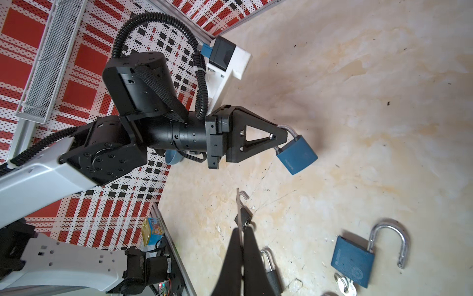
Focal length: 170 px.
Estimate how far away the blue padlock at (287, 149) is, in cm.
23.4
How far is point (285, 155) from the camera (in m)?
0.24
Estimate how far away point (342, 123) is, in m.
0.24
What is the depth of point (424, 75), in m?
0.19
